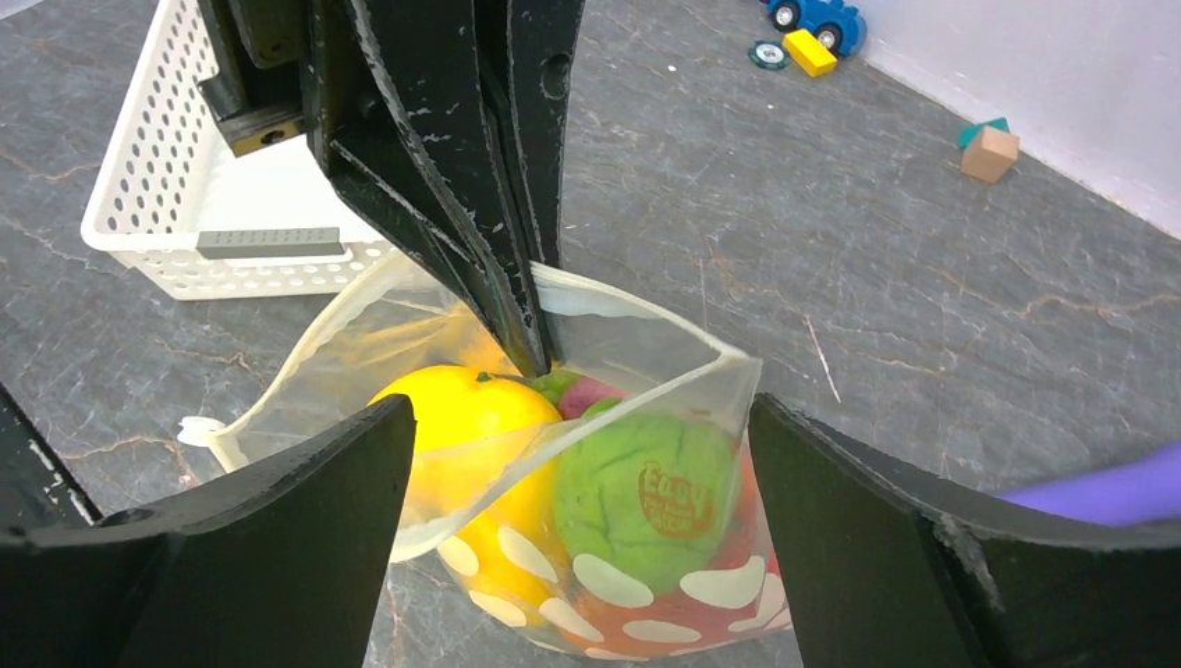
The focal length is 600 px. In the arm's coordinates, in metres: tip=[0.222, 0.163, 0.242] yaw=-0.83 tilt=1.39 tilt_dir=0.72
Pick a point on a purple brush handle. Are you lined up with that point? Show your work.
Purple brush handle: at (1125, 494)
Spot straight below the gripper: (558, 554)
Error right in the image ≈ 0.339 m
Error up in the image ≈ 0.030 m
Image right, in the arm's axes = (cos(yaw), sin(yaw)) = (cos(-0.83), sin(-0.83)) = (0.675, -0.738)
Image up, in the arm's axes = (-sin(yaw), cos(yaw)) = (0.738, 0.675)
Move = error right × image right + error up × image up = 0.339 × (0.675, -0.738) + 0.030 × (0.738, 0.675) = (0.251, -0.230) m
New position = tip + move = (0.222, 0.163) + (0.251, -0.230) = (0.473, -0.067) m
Distance to move = √(0.251² + (-0.230)²) = 0.340 m
Lined up (within 0.02 m)? 0.340 ≥ 0.02, so no
